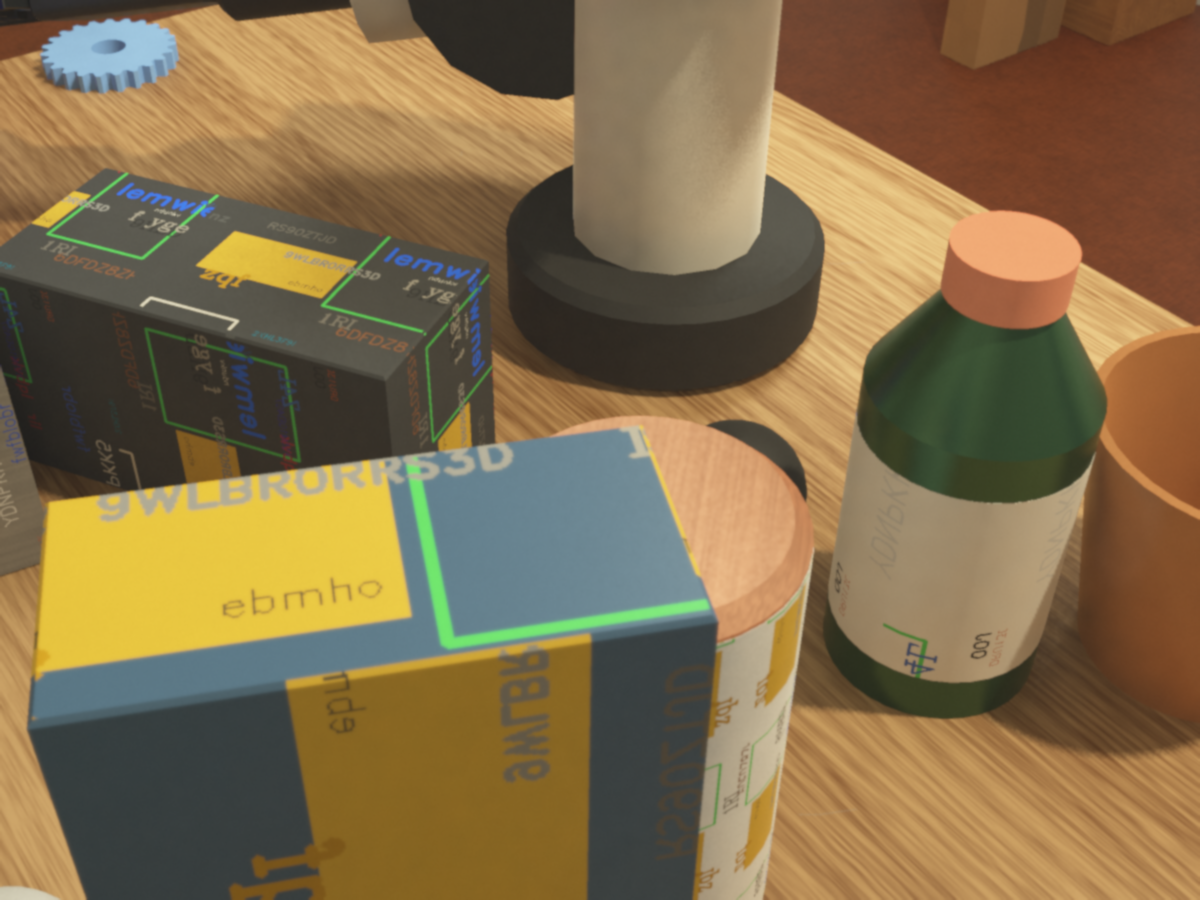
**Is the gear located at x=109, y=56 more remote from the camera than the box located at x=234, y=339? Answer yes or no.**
yes

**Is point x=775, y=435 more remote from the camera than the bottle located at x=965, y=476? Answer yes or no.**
yes

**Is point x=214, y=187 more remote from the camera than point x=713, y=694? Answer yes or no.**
yes

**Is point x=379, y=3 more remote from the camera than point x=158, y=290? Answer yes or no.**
yes

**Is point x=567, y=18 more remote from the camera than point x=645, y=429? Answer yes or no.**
yes

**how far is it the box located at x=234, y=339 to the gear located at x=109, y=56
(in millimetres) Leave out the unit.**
339

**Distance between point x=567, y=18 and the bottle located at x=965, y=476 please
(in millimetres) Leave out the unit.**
221

